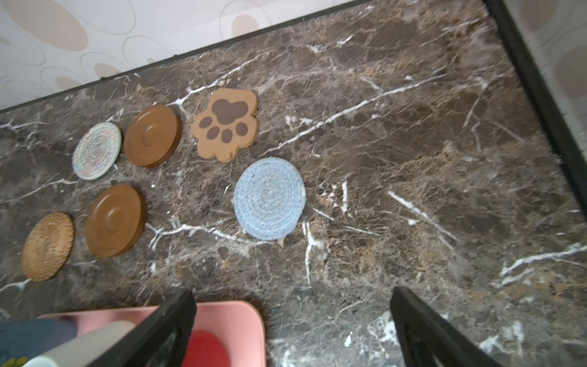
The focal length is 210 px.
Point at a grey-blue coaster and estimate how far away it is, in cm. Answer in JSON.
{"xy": [270, 198], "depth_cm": 28.3}
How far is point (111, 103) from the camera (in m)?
0.42
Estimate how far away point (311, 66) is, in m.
0.33
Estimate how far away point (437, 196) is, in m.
0.24
